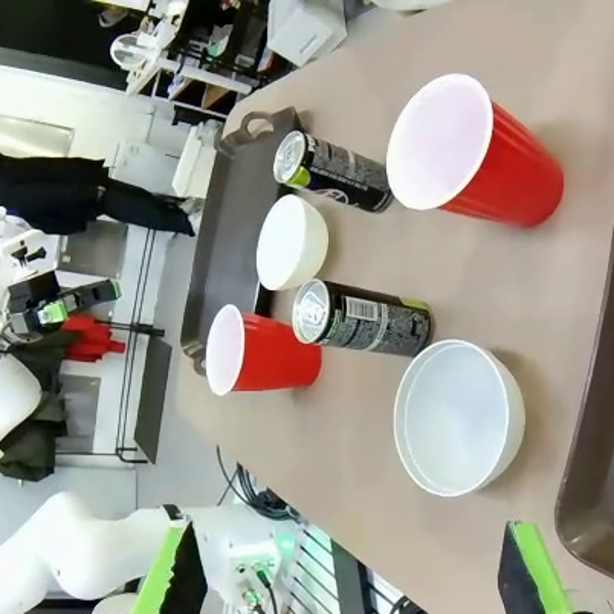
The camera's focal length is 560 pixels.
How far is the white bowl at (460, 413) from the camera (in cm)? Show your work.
Actual size ~ 11.3 cm
Opposite edges: (459, 341), (459, 495)
Size in the image = 495 - 341 = 154 px
Distance = focal length * actual size / size in the image = 560 * 11.3 / 154 = 41.1 cm
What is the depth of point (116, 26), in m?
3.443
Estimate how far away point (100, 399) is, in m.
3.930
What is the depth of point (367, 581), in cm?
74.7
